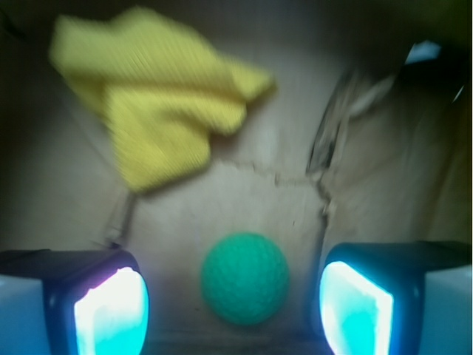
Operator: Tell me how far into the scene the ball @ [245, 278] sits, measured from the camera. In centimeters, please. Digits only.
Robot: 9.6
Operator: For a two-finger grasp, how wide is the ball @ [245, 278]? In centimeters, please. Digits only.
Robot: 3.7
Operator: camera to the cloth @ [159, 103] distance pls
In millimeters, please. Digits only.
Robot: 97
